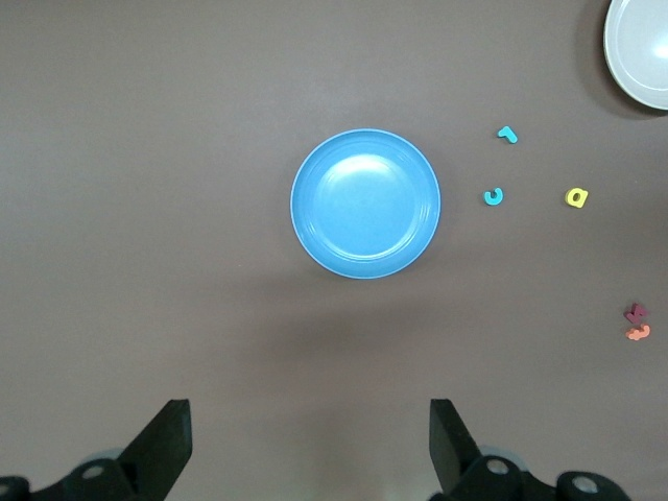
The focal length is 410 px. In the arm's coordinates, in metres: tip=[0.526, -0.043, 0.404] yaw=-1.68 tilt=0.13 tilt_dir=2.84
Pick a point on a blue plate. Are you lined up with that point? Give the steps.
Blue plate: at (365, 203)
Where the gripper would land: (336, 236)
Offset right in the image ≈ 0.039 m
Offset up in the image ≈ 0.045 m
Image right, in the arm's axes = (cos(yaw), sin(yaw)) = (cos(-1.68), sin(-1.68)) = (-0.109, -0.994)
Image up, in the arm's axes = (-sin(yaw), cos(yaw)) = (0.994, -0.109)
Move = offset right × image right + offset up × image up = 0.039 × (-0.109, -0.994) + 0.045 × (0.994, -0.109) = (0.040, -0.044) m
Target = tip + move = (0.526, -0.043) + (0.040, -0.044) = (0.566, -0.087) m
Length of the move = √(0.040² + (-0.044)²) = 0.059 m
Lined up (within 0.02 m)? 0.059 ≥ 0.02, so no
